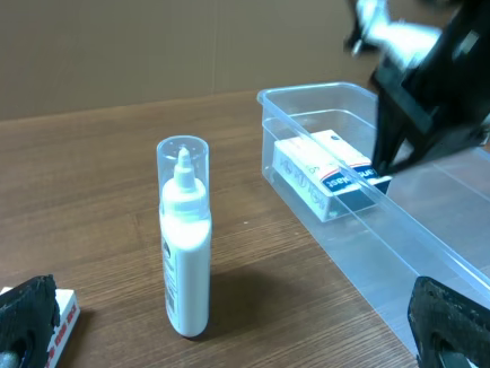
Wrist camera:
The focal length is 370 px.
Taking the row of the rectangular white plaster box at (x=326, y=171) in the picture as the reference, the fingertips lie below it.
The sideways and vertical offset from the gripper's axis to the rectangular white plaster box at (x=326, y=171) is 7 centimetres right and 6 centimetres down.
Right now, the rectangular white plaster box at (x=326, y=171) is 21 centimetres from the gripper tips.
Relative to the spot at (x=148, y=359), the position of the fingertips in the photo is higher.
